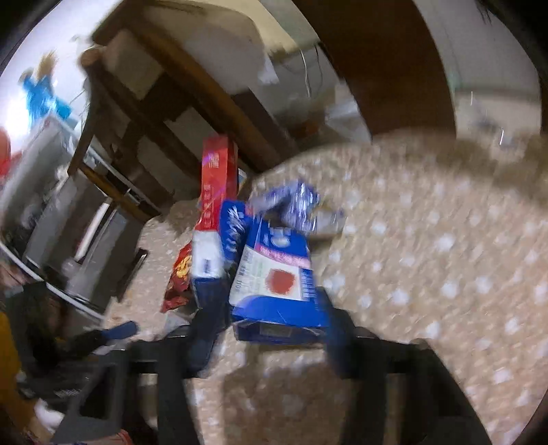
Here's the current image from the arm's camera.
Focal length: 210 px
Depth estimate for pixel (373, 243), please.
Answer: 14.0 centimeters.
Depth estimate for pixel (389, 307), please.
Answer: 10.5 centimeters.
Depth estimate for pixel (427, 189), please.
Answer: 13.4 centimeters.
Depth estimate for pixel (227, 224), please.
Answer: 16.0 centimeters.
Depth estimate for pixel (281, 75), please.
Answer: 106.4 centimeters.
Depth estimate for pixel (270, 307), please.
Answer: 10.0 centimeters.
